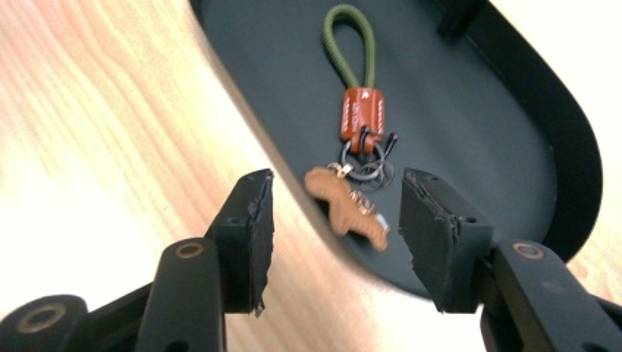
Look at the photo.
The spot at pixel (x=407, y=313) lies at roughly 7.0 in from the camera.
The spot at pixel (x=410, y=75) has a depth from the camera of 8.3 in.
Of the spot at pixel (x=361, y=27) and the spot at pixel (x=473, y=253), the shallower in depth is the spot at pixel (x=473, y=253).
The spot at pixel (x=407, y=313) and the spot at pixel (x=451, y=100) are 5.3 in apart.
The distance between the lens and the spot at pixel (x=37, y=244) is 7.5 in.
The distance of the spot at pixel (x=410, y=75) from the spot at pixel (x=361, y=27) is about 1.9 in.
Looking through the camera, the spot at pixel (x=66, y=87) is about 8.4 in away.
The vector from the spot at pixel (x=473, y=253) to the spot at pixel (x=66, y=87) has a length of 10.2 in.
